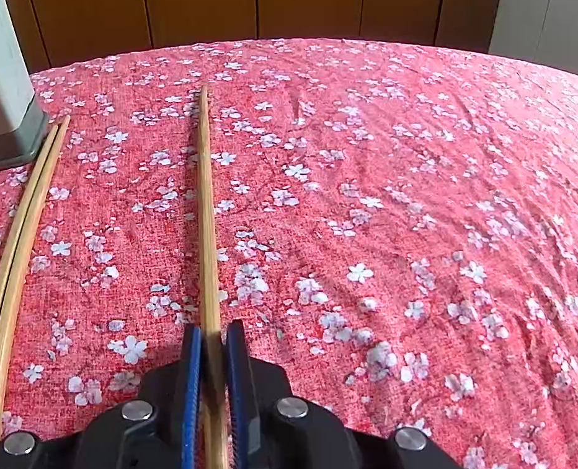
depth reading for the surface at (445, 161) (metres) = 0.214
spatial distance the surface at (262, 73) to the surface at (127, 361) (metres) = 0.224
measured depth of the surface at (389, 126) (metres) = 0.233
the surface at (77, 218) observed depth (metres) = 0.162
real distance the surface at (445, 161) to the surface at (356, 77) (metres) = 0.107
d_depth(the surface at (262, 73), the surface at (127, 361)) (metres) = 0.147
